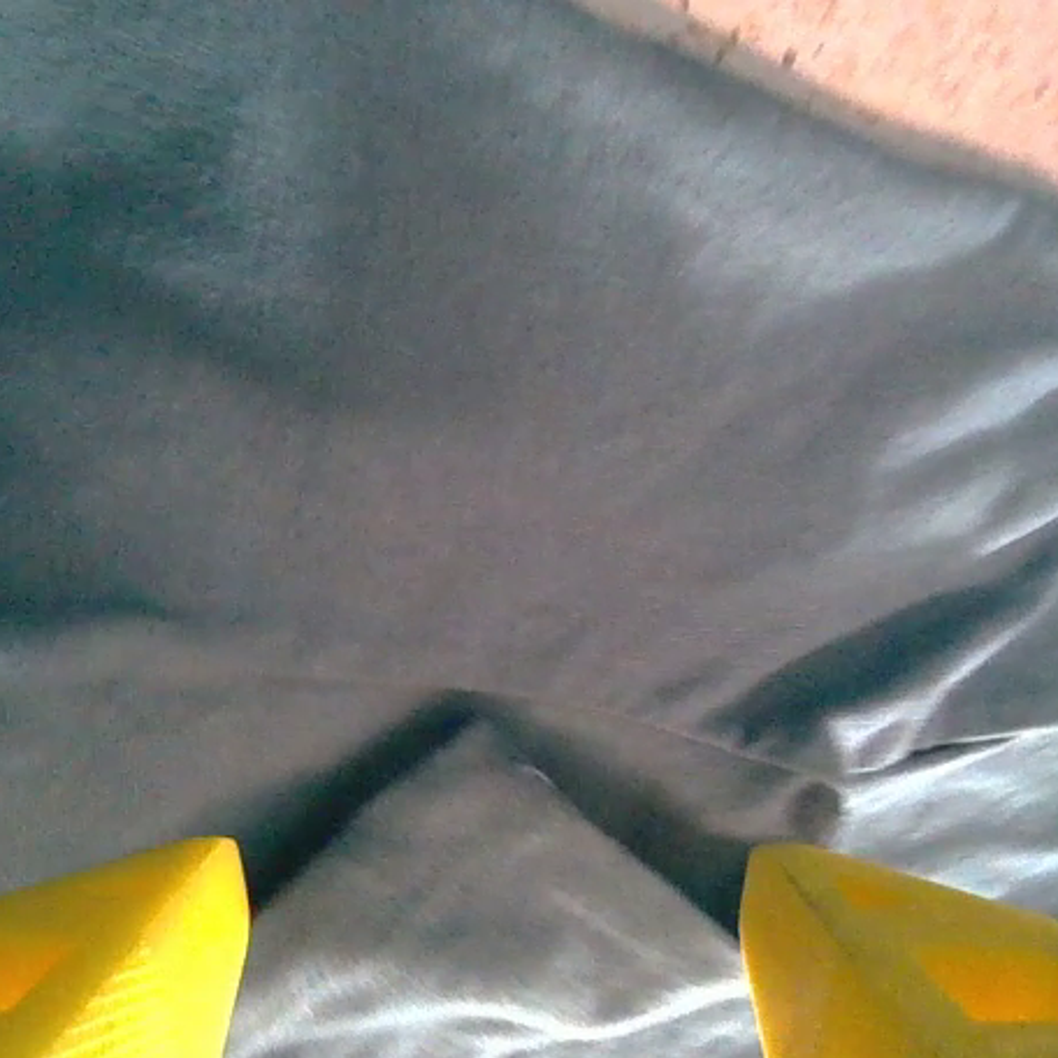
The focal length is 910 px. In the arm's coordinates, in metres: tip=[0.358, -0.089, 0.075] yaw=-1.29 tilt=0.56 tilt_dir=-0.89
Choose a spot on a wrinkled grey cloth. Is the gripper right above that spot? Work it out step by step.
Wrinkled grey cloth: at (437, 451)
Where the gripper would land: (298, 679)
Offset right in the picture ≈ 0.026 m
Offset up in the picture ≈ 0.035 m
Picture right, in the arm's axes = (cos(yaw), sin(yaw)) = (cos(-1.29), sin(-1.29)) = (0.277, -0.961)
Picture up, in the arm's axes = (-sin(yaw), cos(yaw)) = (0.961, 0.277)
Move = offset right × picture right + offset up × picture up = 0.026 × (0.277, -0.961) + 0.035 × (0.961, 0.277) = (0.041, -0.015) m
New position = tip + move = (0.358, -0.089) + (0.041, -0.015) = (0.399, -0.104) m
Length of the move = √(0.041² + (-0.015)²) = 0.044 m
Lined up (within 0.02 m)? 0.044 ≥ 0.02, so no
